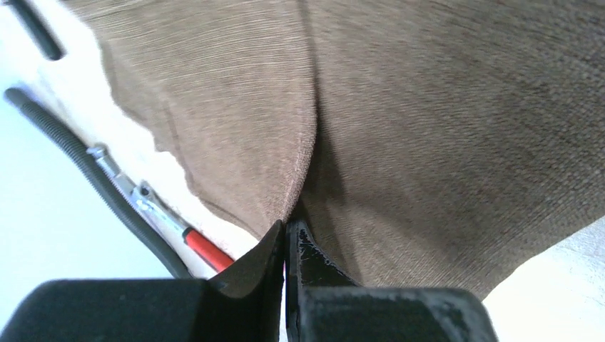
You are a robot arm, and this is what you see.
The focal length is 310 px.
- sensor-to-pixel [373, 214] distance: 5.8 in
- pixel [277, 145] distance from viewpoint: 6.3 in
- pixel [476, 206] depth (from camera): 4.3 in
